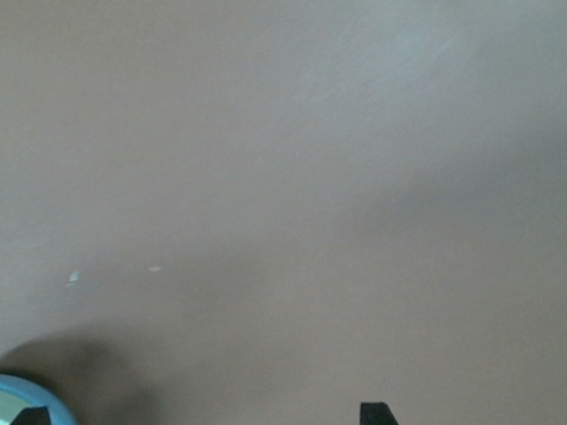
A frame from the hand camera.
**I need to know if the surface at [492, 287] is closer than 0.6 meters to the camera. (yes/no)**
Yes.

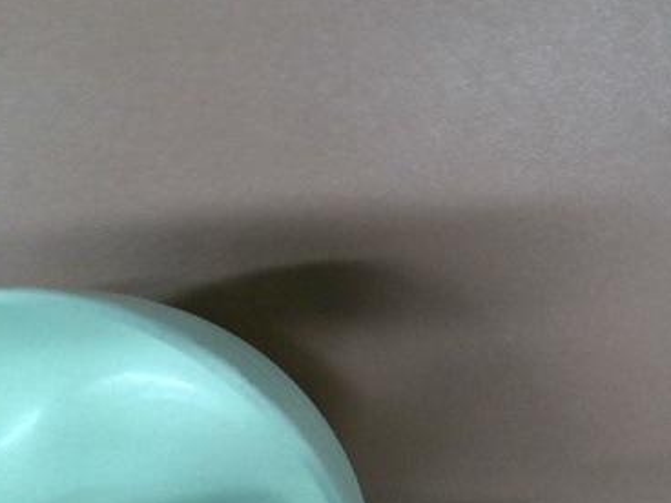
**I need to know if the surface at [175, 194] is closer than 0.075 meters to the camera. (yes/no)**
No.

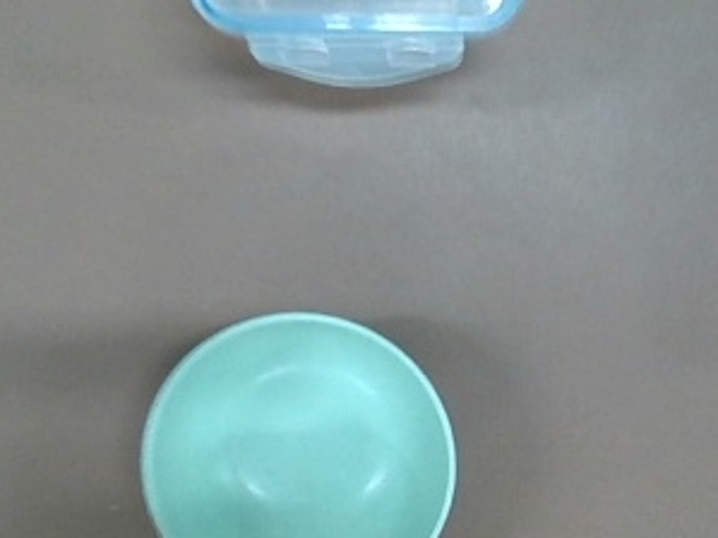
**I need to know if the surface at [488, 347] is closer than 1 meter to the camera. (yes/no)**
Yes.

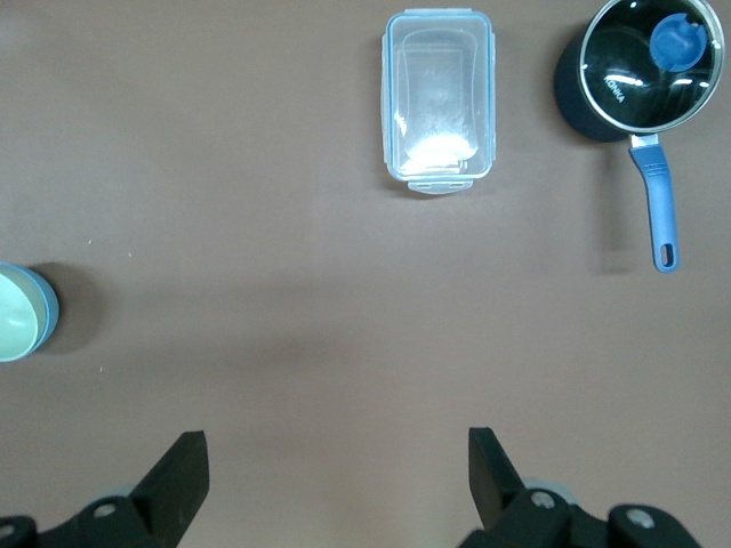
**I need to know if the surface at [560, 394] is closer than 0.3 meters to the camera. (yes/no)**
No.

